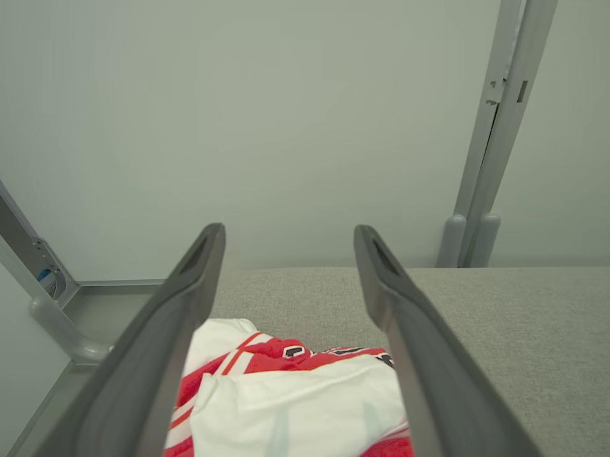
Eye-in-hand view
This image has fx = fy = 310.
When the spot at pixel column 445, row 162 and the spot at pixel column 72, row 274 are compared by distance to the camera, the closer is the spot at pixel column 445, row 162.
The 3D distance between the spot at pixel column 445, row 162 and the spot at pixel column 82, row 288 comes to 94.5cm.
From the look of it, the spot at pixel column 212, row 235 is 9.5cm from the camera.
The distance between the camera and the spot at pixel column 330, row 44 comes out to 45.9cm.
The camera is separated from the spot at pixel column 329, row 366 by 20.8cm.
Depth-wise, the spot at pixel column 82, row 288 exceeds the spot at pixel column 368, row 400 by 63.1cm.
